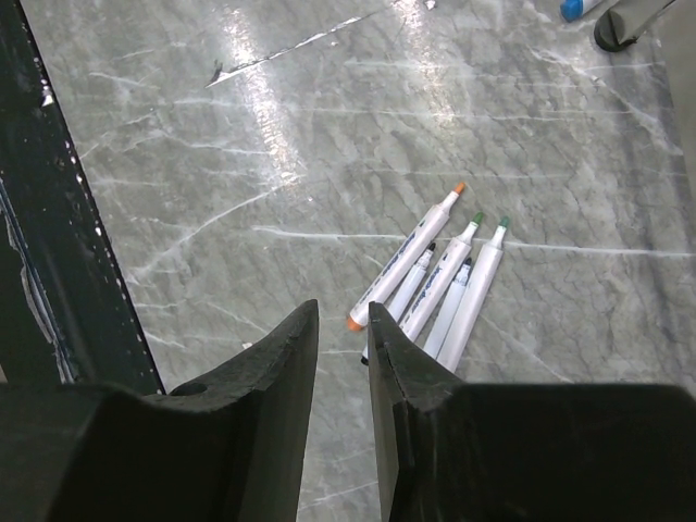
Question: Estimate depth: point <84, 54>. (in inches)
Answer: 11.3 in

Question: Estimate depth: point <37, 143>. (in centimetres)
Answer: 29.6 cm

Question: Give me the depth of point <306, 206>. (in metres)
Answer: 0.274 m

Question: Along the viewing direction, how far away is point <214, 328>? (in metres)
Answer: 0.292 m

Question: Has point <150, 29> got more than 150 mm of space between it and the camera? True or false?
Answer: true

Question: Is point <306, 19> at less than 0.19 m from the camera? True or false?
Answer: false

